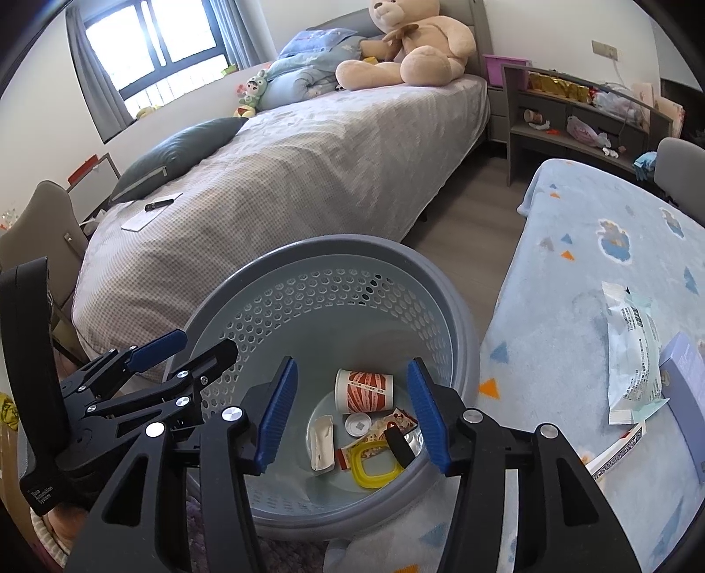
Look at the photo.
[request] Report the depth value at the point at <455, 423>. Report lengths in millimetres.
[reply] ~77 mm
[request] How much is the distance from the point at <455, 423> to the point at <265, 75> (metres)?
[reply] ~1.920 m
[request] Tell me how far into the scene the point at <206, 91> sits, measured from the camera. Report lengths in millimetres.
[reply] ~1261 mm
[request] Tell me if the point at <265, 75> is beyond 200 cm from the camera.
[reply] no
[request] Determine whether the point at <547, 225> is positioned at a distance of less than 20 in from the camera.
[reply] yes
